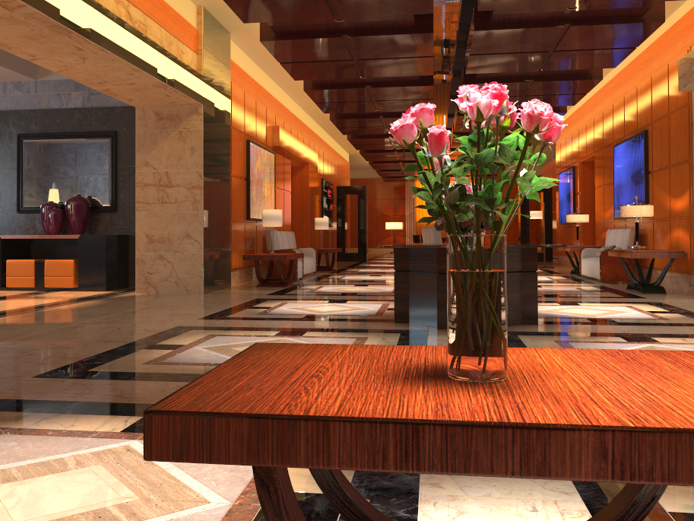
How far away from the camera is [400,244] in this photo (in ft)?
20.4

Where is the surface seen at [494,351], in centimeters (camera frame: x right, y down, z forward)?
(28, 18, 132)

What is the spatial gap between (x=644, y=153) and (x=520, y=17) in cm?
471

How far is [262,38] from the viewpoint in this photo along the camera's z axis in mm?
8317

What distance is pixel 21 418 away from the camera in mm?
3072

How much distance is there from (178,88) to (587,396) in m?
8.26

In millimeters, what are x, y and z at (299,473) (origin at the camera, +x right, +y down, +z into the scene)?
(-167, 736, 2375)

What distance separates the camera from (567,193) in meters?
17.9

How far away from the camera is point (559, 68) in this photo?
9829mm

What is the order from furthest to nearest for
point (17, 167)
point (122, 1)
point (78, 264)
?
point (17, 167)
point (78, 264)
point (122, 1)

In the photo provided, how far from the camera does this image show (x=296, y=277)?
12.1 metres

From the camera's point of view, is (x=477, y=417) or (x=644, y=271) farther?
(x=644, y=271)

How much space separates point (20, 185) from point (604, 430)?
11766mm

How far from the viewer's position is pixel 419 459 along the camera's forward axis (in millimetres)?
1067

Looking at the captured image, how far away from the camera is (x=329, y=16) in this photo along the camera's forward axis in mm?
7390

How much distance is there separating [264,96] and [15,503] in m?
12.0

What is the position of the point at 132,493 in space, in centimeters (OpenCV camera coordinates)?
(-69, 75, 219)

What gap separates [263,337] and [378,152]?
48.4 ft

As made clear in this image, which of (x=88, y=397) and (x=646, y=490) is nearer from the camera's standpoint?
(x=646, y=490)

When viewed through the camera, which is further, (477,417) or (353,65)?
(353,65)

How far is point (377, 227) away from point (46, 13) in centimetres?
2836

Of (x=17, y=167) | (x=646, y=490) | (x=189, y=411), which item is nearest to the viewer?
(x=189, y=411)

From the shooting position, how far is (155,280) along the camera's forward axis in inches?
386
